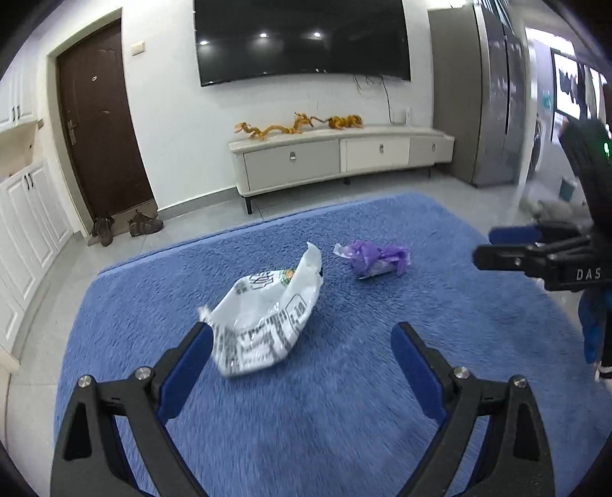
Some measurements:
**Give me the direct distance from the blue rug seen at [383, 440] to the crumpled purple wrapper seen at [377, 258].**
Somewhere around 163 millimetres.

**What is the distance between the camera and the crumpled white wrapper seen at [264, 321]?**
Around 185 millimetres.

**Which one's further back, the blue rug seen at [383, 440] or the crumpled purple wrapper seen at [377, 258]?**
Probably the crumpled purple wrapper.

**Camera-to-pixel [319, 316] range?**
I'd estimate 205 millimetres.

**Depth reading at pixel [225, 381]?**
Depth: 160 millimetres.

